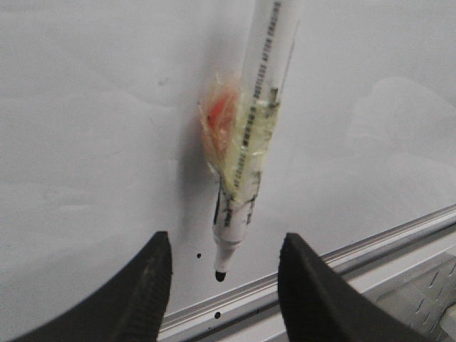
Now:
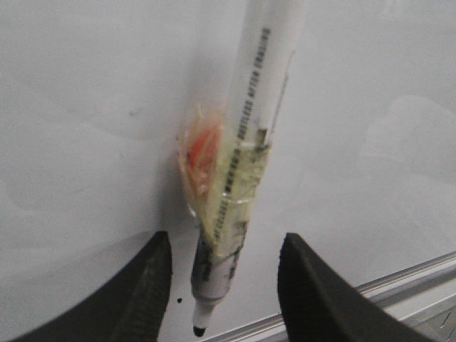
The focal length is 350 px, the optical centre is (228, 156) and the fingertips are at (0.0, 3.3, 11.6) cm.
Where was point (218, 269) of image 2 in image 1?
[238, 215]
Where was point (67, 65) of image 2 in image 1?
[107, 42]
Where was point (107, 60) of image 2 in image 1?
[139, 37]
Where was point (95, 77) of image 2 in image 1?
[130, 51]
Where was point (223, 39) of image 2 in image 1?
[237, 16]
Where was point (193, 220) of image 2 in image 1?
[213, 177]
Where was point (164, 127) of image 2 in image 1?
[187, 94]
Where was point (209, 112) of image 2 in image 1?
[227, 79]
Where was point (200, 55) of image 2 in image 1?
[217, 30]
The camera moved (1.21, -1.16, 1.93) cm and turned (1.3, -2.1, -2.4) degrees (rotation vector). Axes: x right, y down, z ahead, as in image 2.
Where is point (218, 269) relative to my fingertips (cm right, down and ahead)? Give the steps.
Match in image 1: (238, 215)
Lens distortion: small
Without the rotation = (238, 215) rotated by (-1.3, 2.1, 2.4) degrees = (248, 224)
Shift in y = 224 - 269 = -45 px
Pixels from centre = 224 - 156 = 68 px
Depth = (focal length · move down - pixels from centre · move ahead) / shift = (350 · (-1.16) - 68 · 1.93) / (-45) = (-406 - 131.24) / (-45) = -537.24 / (-45) = 11.9 cm
Right of the camera = (x - centre x) · depth / focal length = (218 - 228) · 11.9 / 350 = -0.3 cm
Down from the camera = (y - centre y) · depth / focal length = (269 - 156) · 11.9 / 350 = 3.8 cm
From the fingertips = (right, down, depth) - fingertips = (-0.3, 3.8, 11.9) - (0.0, 3.3, 11.6) = (-0.3, 0.5, 0.3) cm
Between the fingers? yes
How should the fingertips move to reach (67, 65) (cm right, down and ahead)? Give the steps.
Match in image 1: (107, 42)
Lens distortion: small
Without the rotation = (107, 42) rotated by (-1.3, 2.1, 2.4) degrees = (127, 47)
Shift in x = 127 - 67 = 60 px
Pixels from centre = 127 - 228 = -101 px
Depth = (focal length · move right - pixels from centre · move ahead) / shift = (350 · 1.21 - (-101) · 1.93) / 60 = (423.5 - (-194.93)) / 60 = 618.43 / 60 = 10.3 cm
Right of the camera = (x - centre x) · depth / focal length = (67 - 228) · 10.3 / 350 = -4.7 cm
Down from the camera = (y - centre y) · depth / focal length = (65 - 156) · 10.3 / 350 = -2.7 cm
From the fingertips = (right, down, depth) - fingertips = (-4.7, -2.7, 10.3) - (0.0, 3.3, 11.6) = (-4.7, -6.0, -1.3) cm
Between the fingers? no
